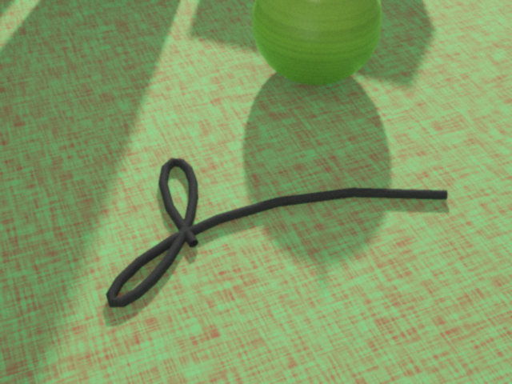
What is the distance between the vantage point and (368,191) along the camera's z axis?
0.354 metres

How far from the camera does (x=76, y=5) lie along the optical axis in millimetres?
487

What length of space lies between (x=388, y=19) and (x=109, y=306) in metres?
0.279

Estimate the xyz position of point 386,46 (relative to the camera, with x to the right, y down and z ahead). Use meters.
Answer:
(0.081, -0.090, 0.457)

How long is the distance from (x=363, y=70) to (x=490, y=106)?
75mm

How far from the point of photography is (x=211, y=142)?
38.6 centimetres

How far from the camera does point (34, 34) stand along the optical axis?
18.09 inches

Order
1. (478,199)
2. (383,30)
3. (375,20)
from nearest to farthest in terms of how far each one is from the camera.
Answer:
(478,199), (375,20), (383,30)

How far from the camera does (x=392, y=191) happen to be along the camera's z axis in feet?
1.161

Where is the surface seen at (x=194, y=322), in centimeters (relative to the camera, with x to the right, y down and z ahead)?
(-2.5, 5.3, 30.1)

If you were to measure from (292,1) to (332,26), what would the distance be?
25 millimetres

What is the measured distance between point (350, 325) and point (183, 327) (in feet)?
0.221

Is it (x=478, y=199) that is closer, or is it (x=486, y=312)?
(x=486, y=312)

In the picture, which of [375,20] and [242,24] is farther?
[242,24]

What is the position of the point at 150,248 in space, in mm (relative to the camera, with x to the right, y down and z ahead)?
(-46, 25, 325)

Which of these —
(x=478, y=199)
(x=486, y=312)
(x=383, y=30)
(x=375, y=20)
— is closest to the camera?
(x=486, y=312)

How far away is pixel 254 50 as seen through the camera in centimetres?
45.1

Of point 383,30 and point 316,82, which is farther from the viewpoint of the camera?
point 383,30

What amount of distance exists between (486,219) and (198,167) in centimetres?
14.2

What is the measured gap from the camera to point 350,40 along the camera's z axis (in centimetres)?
38.4

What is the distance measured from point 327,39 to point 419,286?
13.9cm

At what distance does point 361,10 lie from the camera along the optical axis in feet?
1.258

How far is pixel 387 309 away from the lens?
12.11 inches
